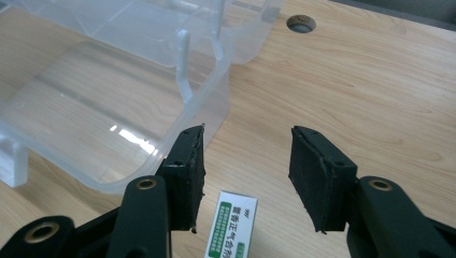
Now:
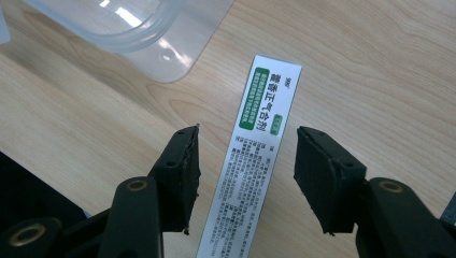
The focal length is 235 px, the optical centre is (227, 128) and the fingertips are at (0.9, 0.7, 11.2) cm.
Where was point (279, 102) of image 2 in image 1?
[240, 231]
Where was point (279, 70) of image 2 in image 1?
[239, 203]
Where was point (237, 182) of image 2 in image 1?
out of view
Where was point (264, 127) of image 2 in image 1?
[229, 255]
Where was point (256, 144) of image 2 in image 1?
out of view
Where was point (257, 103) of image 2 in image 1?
[223, 233]
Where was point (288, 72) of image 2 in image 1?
[247, 204]
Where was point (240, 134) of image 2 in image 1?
out of view
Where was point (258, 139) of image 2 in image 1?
out of view
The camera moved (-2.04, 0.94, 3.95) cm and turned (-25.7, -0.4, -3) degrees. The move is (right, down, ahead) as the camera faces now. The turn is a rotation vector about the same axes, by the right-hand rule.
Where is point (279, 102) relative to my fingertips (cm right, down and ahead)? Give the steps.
Match in image 1: (240, 231)
Lens distortion: small
Corrected for the turn = (240, 231) rotated by (25.7, 0.4, 3) degrees = (238, 120)
Disparity in x = 238 - 279 = -41 px
Pixels from centre = 238 - 227 = 11 px
Depth = (focal length * move right - pixels from centre * move ahead) / disparity = (235 * (-2.04) - 11 * 3.95) / (-41) = (-479.4 - 43.45) / (-41) = -522.85 / (-41) = 12.8 cm
Right of the camera = (x - centre x) * depth / focal length = (279 - 227) * 12.8 / 235 = 2.8 cm
Down from the camera = (y - centre y) * depth / focal length = (102 - 128) * 12.8 / 235 = -1.4 cm
Offset = (right, down, depth) - fingertips = (2.8, -1.4, 12.8) - (0.9, 0.7, 11.2) = (1.9, -2.1, 1.6) cm
If I closed now, would that point be between the fingertips? no
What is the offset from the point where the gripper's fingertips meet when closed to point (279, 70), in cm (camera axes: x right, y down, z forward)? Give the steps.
Match in image 1: (239, 203)
Lens distortion: small
Corrected for the turn = (239, 203) rotated by (25.7, 0.4, 3) degrees = (239, 96)
Disparity in x = 239 - 279 = -40 px
Pixels from centre = 239 - 227 = 12 px
Depth = (focal length * move right - pixels from centre * move ahead) / disparity = (235 * (-2.04) - 12 * 3.95) / (-40) = (-479.4 - 47.4) / (-40) = -526.8 / (-40) = 13.2 cm
Right of the camera = (x - centre x) * depth / focal length = (279 - 227) * 13.2 / 235 = 2.9 cm
Down from the camera = (y - centre y) * depth / focal length = (70 - 128) * 13.2 / 235 = -3.3 cm
Offset = (right, down, depth) - fingertips = (2.9, -3.3, 13.2) - (0.9, 0.7, 11.2) = (2.0, -4.0, 2.0) cm
If I closed now, would that point be between the fingertips? no
